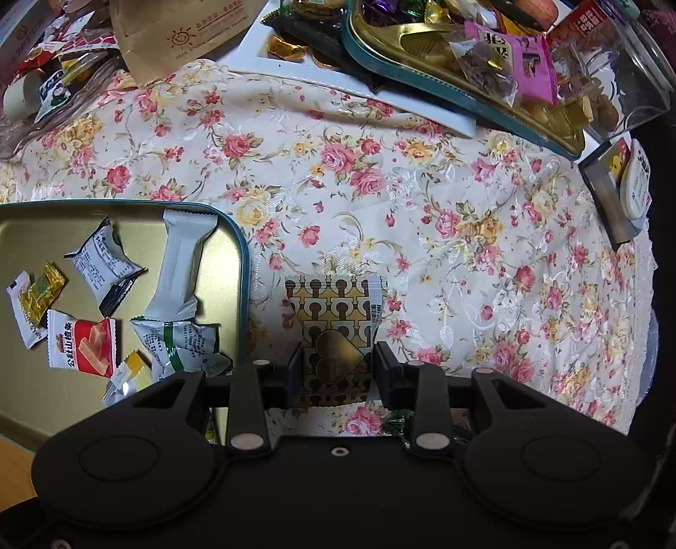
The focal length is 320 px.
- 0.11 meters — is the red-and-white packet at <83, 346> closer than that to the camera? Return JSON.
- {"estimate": false}
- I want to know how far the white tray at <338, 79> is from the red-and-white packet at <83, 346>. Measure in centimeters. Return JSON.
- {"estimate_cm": 29.9}
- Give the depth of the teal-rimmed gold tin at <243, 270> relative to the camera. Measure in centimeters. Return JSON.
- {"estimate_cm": 19.9}
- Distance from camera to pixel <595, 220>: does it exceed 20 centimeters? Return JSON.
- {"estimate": true}
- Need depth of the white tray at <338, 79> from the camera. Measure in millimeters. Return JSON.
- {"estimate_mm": 230}
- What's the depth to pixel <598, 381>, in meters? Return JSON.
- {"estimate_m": 0.280}
